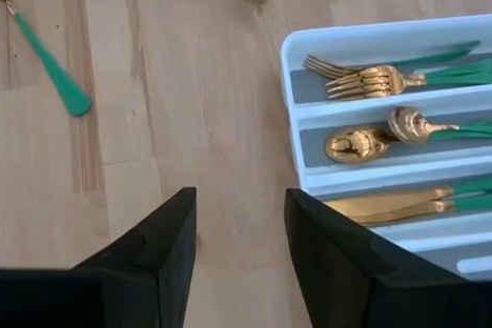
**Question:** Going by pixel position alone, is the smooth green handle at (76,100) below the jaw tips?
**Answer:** no

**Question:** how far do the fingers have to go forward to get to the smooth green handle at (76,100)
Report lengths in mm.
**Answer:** roughly 196 mm

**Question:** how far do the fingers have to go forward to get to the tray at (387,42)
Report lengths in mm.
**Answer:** roughly 211 mm

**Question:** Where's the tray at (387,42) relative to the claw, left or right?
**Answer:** right

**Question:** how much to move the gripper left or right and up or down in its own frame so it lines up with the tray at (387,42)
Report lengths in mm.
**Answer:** 144 mm right, then 32 mm up

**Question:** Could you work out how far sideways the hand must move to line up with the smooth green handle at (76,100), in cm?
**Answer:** 12.9 cm left

